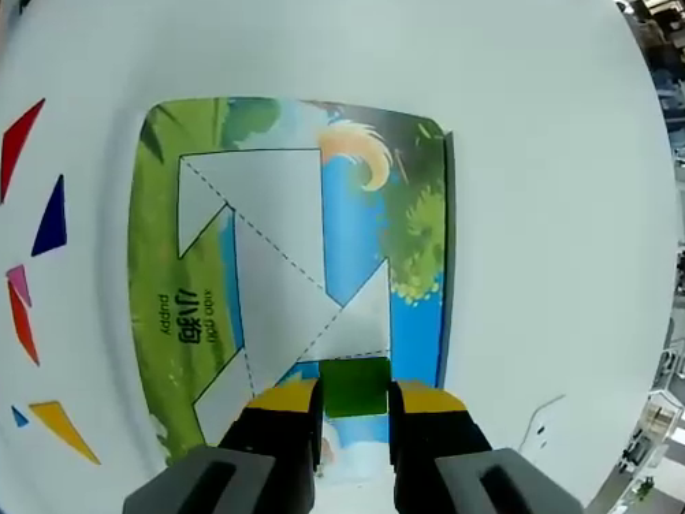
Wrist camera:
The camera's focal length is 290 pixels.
Measured from the camera, the farther of the spot at pixel column 279, row 402 and the illustrated pattern sheet at column 160, row 260 is the illustrated pattern sheet at column 160, row 260.
The camera depth at the spot at pixel column 388, row 163 is 5.0 inches.
The spot at pixel column 126, row 310 has a depth from the camera of 4.1 inches.
Seen from the camera, the spot at pixel column 306, row 334 lies at a depth of 4.8 inches.
